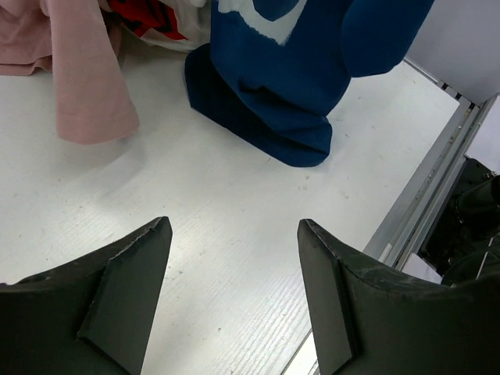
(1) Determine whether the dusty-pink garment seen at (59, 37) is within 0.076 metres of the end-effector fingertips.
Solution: No.
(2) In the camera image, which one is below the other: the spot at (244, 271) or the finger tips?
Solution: The spot at (244, 271).
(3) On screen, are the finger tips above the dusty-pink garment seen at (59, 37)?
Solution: No.
